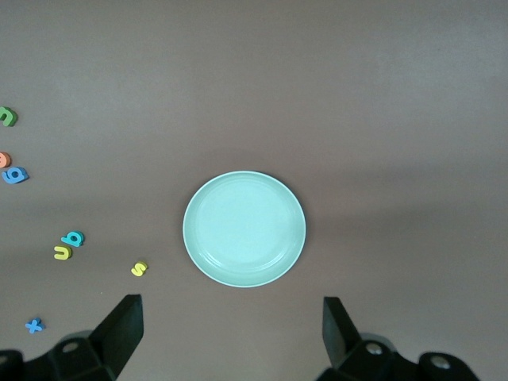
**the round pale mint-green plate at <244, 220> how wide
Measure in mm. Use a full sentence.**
Measured across, the round pale mint-green plate at <244, 220> comes to 197 millimeters.

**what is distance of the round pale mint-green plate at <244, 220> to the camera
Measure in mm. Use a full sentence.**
Relative to the camera, the round pale mint-green plate at <244, 220> sits at a depth of 512 millimeters.

